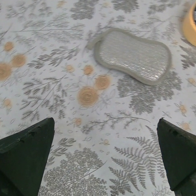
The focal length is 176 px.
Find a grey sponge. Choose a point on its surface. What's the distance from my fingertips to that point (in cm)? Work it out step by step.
Where the fingertips would meet: pixel (104, 122), depth ≈ 14.9 cm
Grey sponge: pixel (133, 55), depth ≈ 34.6 cm
Forward = object depth − fingertip depth = 34.6 − 14.9 = 19.7 cm
Right of the fingertips ≈ 5.4 cm
Down from the fingertips ≈ -10.7 cm
Distance = √(forward² + right² + down²) = √(19.7² + 5.4² + (-10.7)²) = 23.1 cm
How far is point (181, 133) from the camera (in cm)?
10.5
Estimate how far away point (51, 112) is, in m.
0.34
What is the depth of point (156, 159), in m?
0.33
